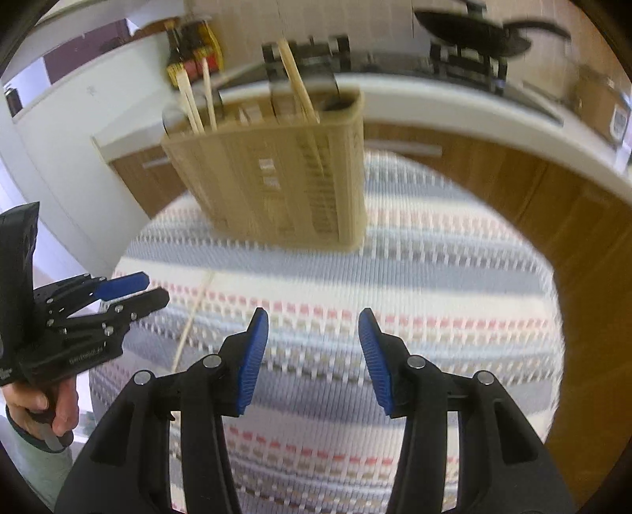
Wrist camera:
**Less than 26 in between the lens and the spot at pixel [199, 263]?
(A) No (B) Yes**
(B)

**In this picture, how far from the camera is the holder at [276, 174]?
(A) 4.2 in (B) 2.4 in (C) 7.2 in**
(C)

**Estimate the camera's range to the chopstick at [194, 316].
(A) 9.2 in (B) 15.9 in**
(A)

